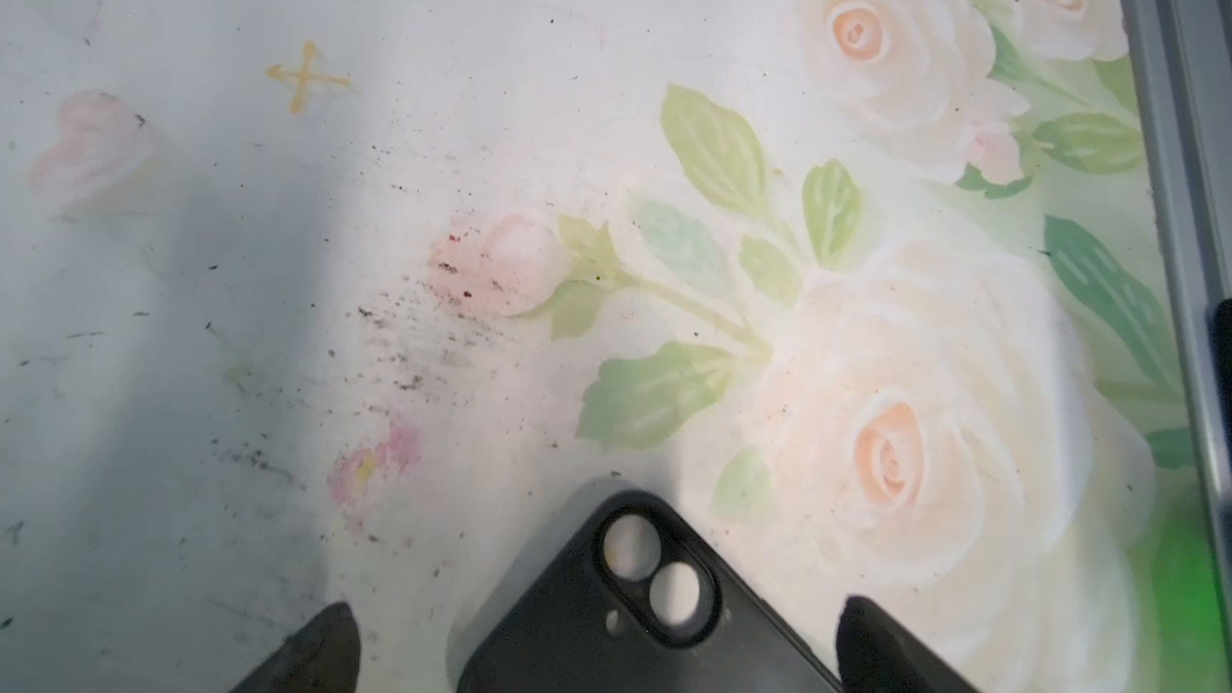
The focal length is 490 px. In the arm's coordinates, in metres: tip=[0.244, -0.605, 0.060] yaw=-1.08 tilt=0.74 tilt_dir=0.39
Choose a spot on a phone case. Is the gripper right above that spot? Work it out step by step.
Phone case: pixel (552, 675)
Spot straight below the gripper: (576, 581)
Error right in the picture ~ -0.005 m
Error up in the picture ~ -0.021 m
Picture right, in the arm's axes = (cos(yaw), sin(yaw)) = (cos(-1.08), sin(-1.08)) = (0.471, -0.882)
Picture up, in the arm's axes = (-sin(yaw), cos(yaw)) = (0.882, 0.471)
Move = error right * picture right + error up * picture up = -0.005 * (0.471, -0.882) + (-0.021) * (0.882, 0.471) = (-0.021, -0.005) m
Goal = tip + move = (0.244, -0.605) + (-0.021, -0.005) = (0.223, -0.610) m
Length of the move = sqrt((-0.021)**2 + (-0.005)**2) = 0.022 m
Lined up (within 0.02 m)? 0.022 >= 0.02, so no
